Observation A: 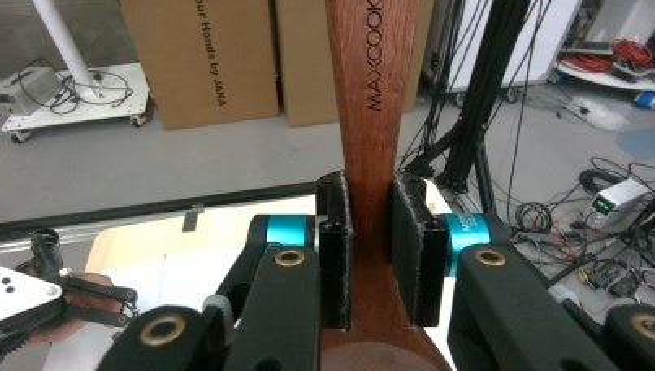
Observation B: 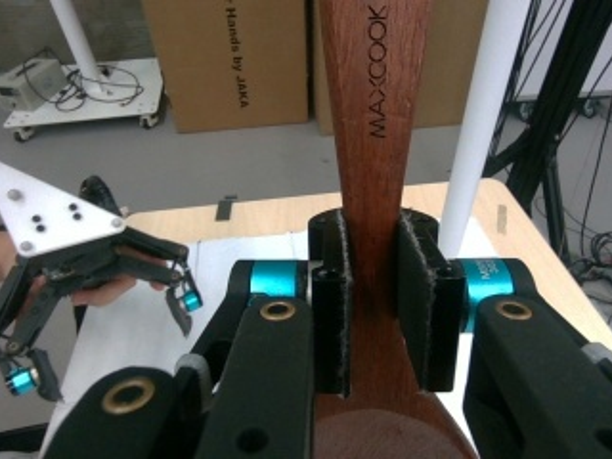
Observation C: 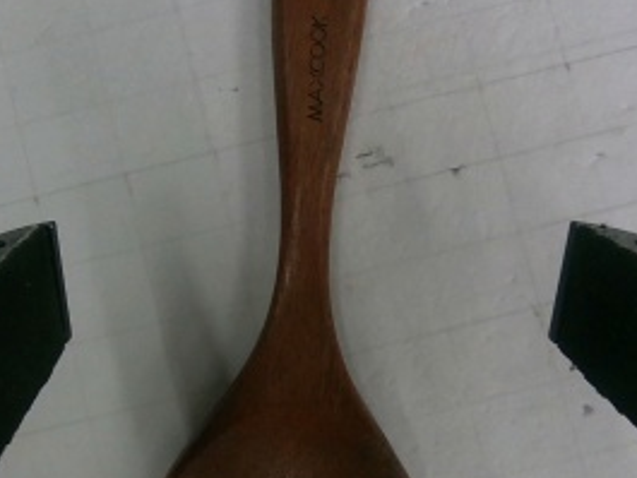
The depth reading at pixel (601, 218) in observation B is 5 ft.
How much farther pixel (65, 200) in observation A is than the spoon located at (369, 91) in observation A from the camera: 5 ft.
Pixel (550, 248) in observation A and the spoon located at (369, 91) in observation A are 5 ft apart.
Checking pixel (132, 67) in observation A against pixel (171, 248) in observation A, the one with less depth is pixel (171, 248) in observation A.
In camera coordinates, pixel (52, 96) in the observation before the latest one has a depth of 7 ft.
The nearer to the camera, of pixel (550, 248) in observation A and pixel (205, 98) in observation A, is pixel (550, 248) in observation A.
